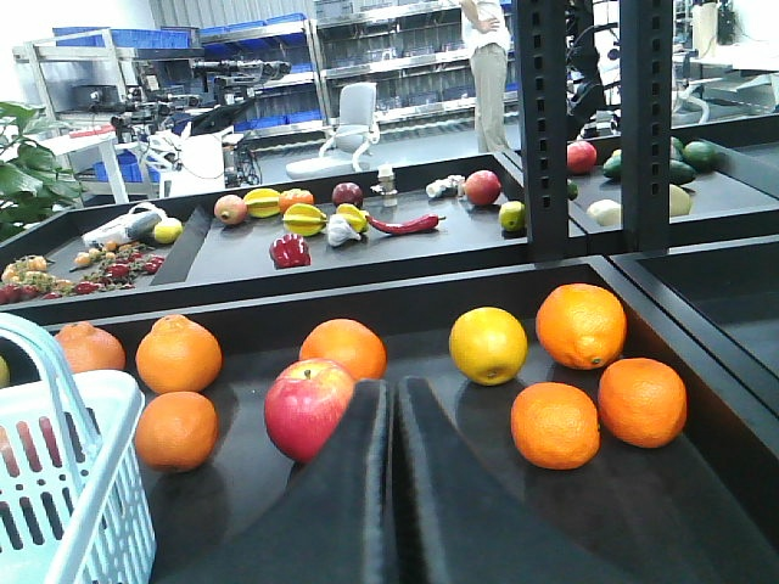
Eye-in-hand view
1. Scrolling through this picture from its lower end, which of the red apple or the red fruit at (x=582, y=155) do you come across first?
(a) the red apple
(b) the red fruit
(a)
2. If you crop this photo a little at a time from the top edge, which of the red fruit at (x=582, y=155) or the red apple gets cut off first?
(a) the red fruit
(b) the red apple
(a)
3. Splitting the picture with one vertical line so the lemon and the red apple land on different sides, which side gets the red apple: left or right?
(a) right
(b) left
(b)
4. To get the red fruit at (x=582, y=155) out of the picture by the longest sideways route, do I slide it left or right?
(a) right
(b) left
(b)
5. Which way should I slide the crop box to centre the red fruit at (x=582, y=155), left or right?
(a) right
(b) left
(a)
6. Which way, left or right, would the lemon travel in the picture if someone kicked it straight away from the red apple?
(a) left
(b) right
(b)
